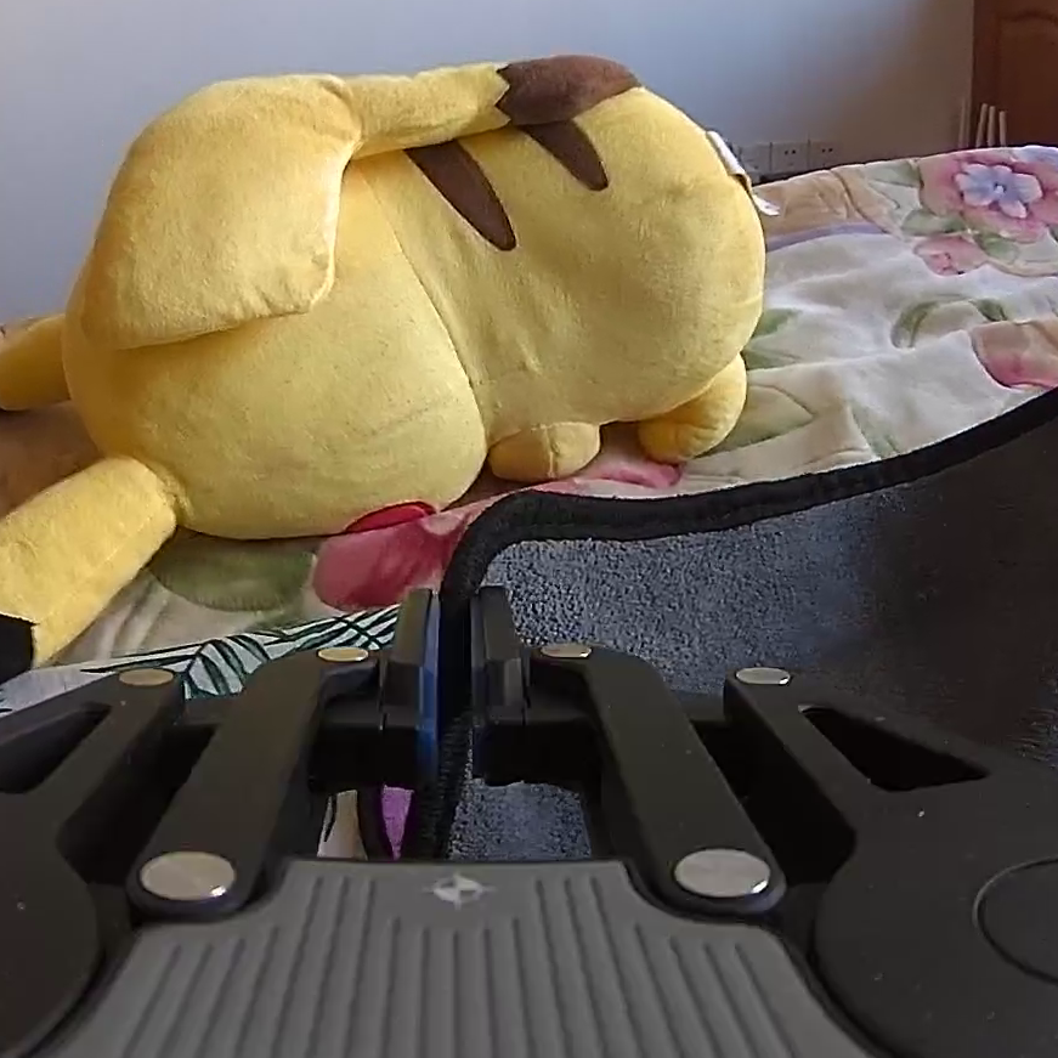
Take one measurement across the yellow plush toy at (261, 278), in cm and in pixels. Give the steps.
Real size ~ 22.5 cm
Edge pixels: (199, 92), (344, 528)
Size in the image = sqrt((344 - 199)**2 + (528 - 92)**2) = 459 px
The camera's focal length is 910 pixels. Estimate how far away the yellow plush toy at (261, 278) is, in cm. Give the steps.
Distance from the camera = focal length * real size / size in the image = 910 * 22.5 / 459 = 44.6 cm
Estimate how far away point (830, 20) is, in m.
1.455
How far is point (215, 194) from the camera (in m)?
0.382
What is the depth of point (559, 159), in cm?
45.2
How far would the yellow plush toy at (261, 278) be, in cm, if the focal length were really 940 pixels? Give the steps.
Distance from the camera = focal length * real size / size in the image = 940 * 22.5 / 459 = 46.1 cm
